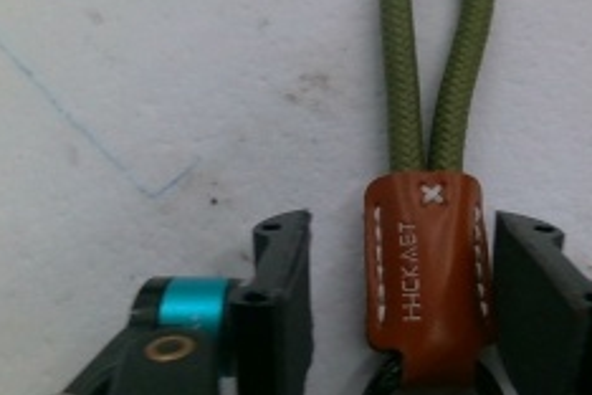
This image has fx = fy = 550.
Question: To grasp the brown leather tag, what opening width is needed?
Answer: 0.9 in

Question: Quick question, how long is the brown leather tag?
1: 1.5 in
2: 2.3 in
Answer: 1

